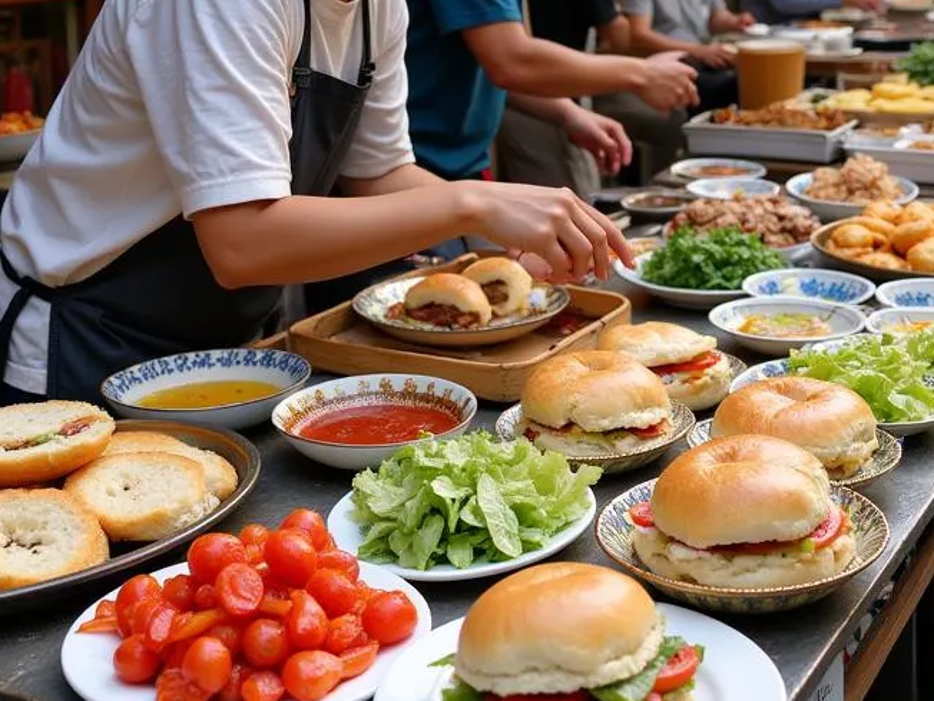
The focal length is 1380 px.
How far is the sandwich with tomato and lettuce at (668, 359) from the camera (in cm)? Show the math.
Opposite edges: (609, 329), (716, 405)
True size ~ 24.0 cm
Size in pixels = sqrt((716 - 609)**2 + (405 - 329)**2) = 131 px
Depth = focal length * true size / size in pixels = 1380 * 24.0 / 131 = 252.8 cm
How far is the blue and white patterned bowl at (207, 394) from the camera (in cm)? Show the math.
Opposite edges: (102, 395), (310, 378)
True size ~ 37.0 cm
Size in pixels = sqrt((310 - 102)**2 + (395 - 378)**2) = 209 px
Depth = focal length * true size / size in pixels = 1380 * 37.0 / 209 = 244.3 cm
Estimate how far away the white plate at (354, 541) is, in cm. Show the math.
Opposite edges: (326, 522), (594, 521)
True size ~ 36.3 cm
Size in pixels = sqrt((594 - 326)**2 + (522 - 521)**2) = 268 px
Depth = focal length * true size / size in pixels = 1380 * 36.3 / 268 = 186.9 cm
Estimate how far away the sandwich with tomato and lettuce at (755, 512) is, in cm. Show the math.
Opposite edges: (628, 517), (847, 517)
True size ~ 28.0 cm
Size in pixels = 847 - 628 = 219 px
Depth = focal length * true size / size in pixels = 1380 * 28.0 / 219 = 176.4 cm
